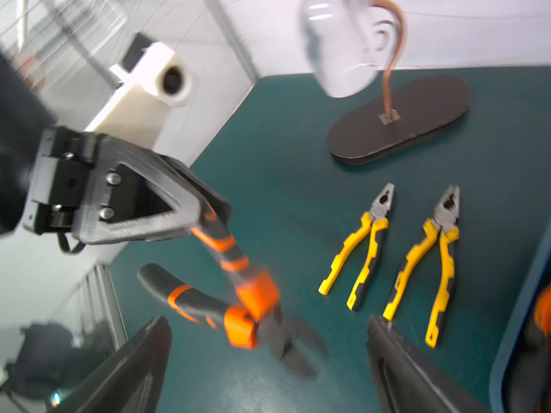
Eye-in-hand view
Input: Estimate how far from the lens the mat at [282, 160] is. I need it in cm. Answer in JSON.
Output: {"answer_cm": 50.5}
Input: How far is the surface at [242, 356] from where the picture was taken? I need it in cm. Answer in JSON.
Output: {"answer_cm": 32.2}
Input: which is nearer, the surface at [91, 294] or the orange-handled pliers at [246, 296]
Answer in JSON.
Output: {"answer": "orange-handled pliers at [246, 296]"}
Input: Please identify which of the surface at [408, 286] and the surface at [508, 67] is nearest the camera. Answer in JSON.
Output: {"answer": "surface at [408, 286]"}
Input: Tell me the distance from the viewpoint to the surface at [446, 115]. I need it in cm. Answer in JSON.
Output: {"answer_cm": 36.4}
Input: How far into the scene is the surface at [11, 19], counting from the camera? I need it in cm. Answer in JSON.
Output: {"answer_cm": 42.2}
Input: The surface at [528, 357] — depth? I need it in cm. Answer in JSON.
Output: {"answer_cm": 20.6}
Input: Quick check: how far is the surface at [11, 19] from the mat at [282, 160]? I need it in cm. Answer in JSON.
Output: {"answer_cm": 60.6}
